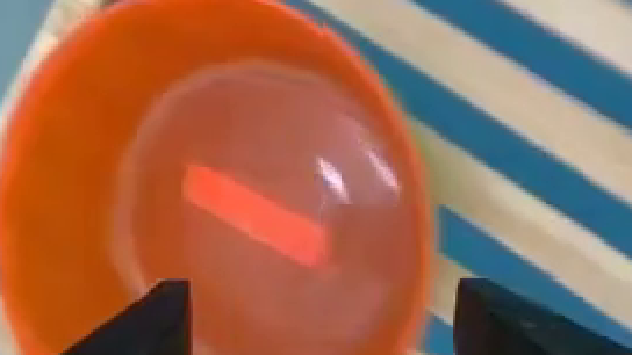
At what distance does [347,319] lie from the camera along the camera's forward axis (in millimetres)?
206

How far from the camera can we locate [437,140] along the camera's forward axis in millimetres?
221

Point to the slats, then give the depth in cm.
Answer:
(621, 17), 20.4 cm

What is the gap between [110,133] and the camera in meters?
0.215

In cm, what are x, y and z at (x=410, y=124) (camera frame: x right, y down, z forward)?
(2.7, -1.6, 22.3)

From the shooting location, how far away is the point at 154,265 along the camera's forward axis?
0.740ft

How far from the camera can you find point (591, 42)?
0.678 ft

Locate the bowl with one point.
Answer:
[205,226]

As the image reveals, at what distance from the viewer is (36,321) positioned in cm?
20.3

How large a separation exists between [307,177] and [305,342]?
0.046 m

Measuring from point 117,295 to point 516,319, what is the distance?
0.157 m

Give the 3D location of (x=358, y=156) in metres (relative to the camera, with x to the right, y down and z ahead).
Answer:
(0.011, -0.006, 0.205)

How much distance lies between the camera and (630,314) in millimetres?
207

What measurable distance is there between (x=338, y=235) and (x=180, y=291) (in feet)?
0.360

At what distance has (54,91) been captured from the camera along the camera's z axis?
19.8cm

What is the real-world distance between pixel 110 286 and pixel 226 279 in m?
0.036
